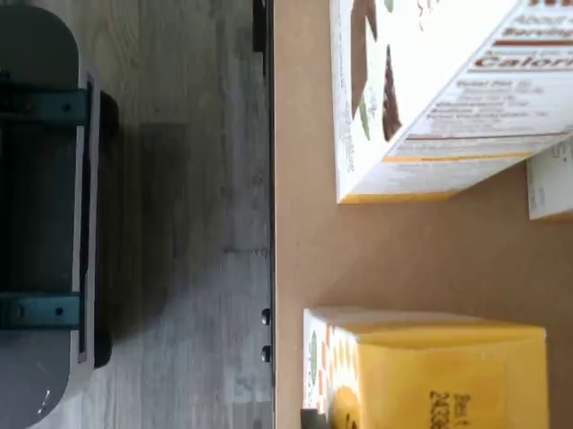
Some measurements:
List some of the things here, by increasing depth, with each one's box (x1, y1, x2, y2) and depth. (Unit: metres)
1. white box: [330, 0, 573, 204], 0.114 m
2. white box: [527, 139, 573, 220], 0.242 m

